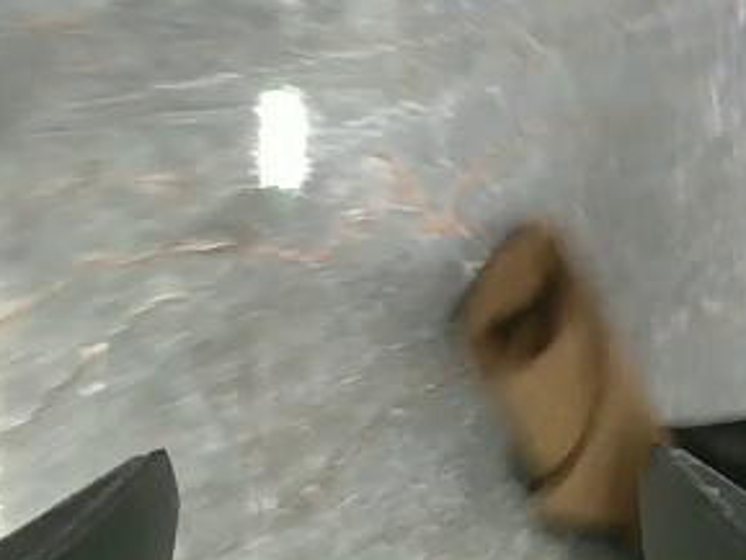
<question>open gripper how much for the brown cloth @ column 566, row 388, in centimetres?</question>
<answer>4.5cm</answer>
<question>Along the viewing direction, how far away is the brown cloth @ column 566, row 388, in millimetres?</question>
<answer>321mm</answer>
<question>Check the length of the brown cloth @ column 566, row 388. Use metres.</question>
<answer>0.113m</answer>
